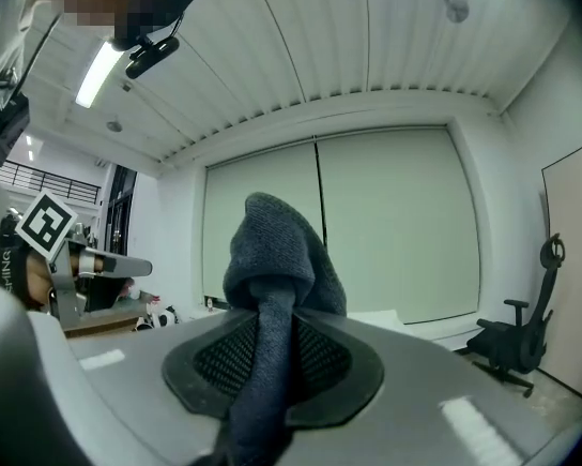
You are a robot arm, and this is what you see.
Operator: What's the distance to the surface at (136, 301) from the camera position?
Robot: 6ft
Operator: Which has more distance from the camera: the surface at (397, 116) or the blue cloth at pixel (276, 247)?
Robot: the surface at (397, 116)
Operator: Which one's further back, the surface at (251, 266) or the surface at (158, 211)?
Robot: the surface at (158, 211)
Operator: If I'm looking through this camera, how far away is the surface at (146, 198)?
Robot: 8ft
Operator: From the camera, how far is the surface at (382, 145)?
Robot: 5ft
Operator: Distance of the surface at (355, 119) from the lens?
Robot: 5ft
